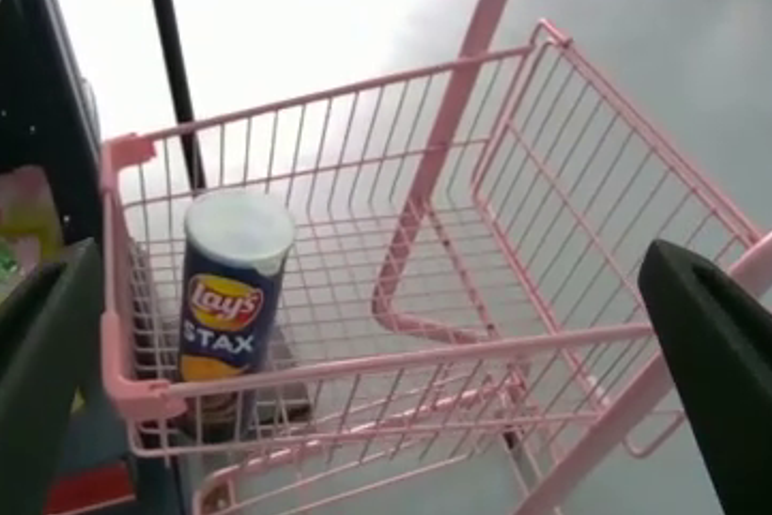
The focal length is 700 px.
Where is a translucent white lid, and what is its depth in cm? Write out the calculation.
Pixel: (238, 221)
Opposite edges: (187, 209), (292, 244)
Span in the image = √((292 - 187)² + (244 - 209)²) = 111 px
True span ≈ 6.9 cm
Distance = focal length × true span / span in the image = 700 × 6.9 / 111 = 43.5 cm
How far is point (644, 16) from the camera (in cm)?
244.7
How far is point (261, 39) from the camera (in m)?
2.267
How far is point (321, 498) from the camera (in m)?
1.150
